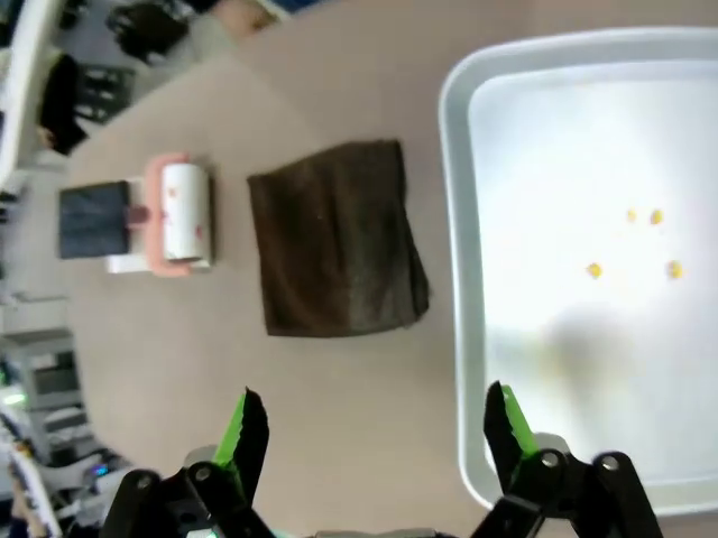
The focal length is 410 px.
Input: From where the camera is, is point (527, 397) the more distant one compared to the cloth located at (337, 237)? (Y/N)
Output: N
Input: Which one's nearer, point (277, 187) or point (375, 271)? Tell me briefly.
Output: Point (375, 271) is the nearer one.
Input: the depth at point (164, 378)? A rough figure will do. Tell me briefly.
Output: Somewhere near 51 cm.
Input: What is the depth value of point (596, 83)? A rough figure will do. Tell me briefly.
Output: Point (596, 83) sits about 25 cm away.
Input: how far between point (164, 378) and the cloth located at (337, 237)
A rough figure will do. Tell me briefly.
Output: I get 35 cm.
Input: Is point (632, 447) in excess of 10 cm from the lens? (Y/N)
Output: Y
Input: How far away from the viewer does point (631, 237) sit? A rough figure will do. Tell me briefly.
Output: I'd say 24 cm.
